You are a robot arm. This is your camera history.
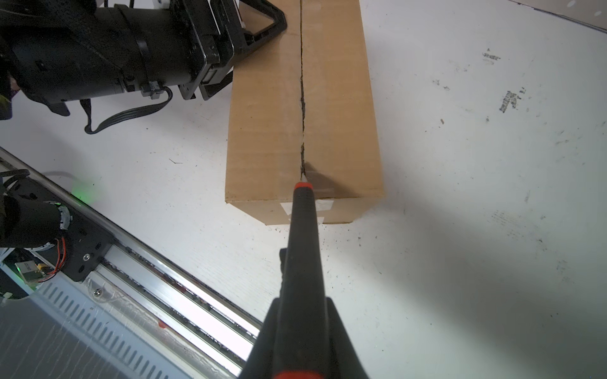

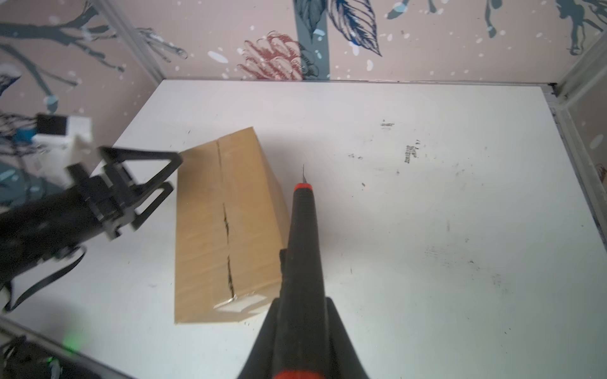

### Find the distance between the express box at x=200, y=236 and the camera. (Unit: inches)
10.6 inches

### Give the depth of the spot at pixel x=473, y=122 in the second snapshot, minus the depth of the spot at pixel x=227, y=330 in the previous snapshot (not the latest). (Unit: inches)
7.3 inches

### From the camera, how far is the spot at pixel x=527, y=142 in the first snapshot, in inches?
13.8 inches

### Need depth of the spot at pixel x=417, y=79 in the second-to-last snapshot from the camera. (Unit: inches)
15.3 inches

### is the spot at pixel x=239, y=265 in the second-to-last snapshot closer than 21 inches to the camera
yes

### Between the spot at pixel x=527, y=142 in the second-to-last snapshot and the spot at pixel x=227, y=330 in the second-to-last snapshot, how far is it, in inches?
21.4 inches

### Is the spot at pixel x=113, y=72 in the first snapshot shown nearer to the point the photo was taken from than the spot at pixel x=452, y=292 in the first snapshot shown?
yes

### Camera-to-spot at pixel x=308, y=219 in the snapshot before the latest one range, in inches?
3.8 inches

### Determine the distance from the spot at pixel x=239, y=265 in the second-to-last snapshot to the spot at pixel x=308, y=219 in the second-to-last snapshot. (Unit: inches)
10.2 inches

